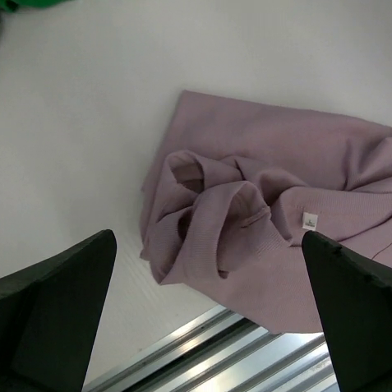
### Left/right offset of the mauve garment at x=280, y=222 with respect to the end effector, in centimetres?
5.1 cm right.

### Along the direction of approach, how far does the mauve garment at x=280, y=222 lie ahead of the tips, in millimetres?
~64 mm.

